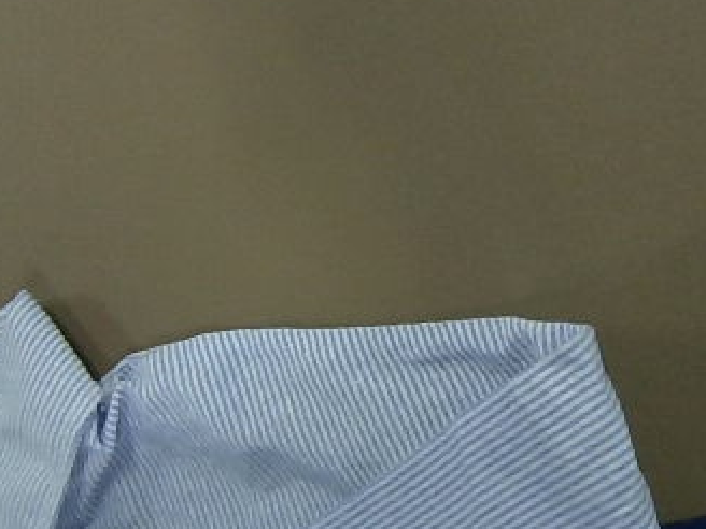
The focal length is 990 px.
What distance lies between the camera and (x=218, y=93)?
321 millimetres

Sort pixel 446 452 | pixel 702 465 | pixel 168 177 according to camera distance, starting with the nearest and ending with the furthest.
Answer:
1. pixel 702 465
2. pixel 446 452
3. pixel 168 177

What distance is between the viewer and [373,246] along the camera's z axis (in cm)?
30.1

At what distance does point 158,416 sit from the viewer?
335mm

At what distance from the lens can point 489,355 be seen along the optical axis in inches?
10.95

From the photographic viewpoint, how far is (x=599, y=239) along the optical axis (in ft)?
0.888

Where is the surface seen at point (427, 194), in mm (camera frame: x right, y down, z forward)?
(22, -21, 292)

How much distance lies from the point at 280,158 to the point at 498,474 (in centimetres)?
11.7

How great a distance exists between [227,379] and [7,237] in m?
0.099

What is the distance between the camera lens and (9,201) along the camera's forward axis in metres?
0.359

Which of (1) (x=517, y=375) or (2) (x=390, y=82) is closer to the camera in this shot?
(1) (x=517, y=375)

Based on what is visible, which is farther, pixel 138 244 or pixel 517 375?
pixel 138 244

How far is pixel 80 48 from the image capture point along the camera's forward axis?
34.3cm

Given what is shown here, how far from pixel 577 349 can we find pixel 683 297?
0.033 meters

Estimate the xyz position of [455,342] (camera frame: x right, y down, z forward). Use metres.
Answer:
(0.029, 0.023, 0.284)

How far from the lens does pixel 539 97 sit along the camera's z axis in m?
0.275

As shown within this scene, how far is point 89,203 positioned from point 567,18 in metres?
0.172

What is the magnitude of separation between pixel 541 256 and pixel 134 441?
5.99 inches

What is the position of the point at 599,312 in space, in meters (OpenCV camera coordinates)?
(0.069, 0.014, 0.272)

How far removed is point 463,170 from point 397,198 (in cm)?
2.3

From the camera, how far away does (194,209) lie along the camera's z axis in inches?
12.93

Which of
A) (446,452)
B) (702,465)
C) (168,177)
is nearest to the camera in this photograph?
(702,465)

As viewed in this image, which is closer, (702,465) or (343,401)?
(702,465)
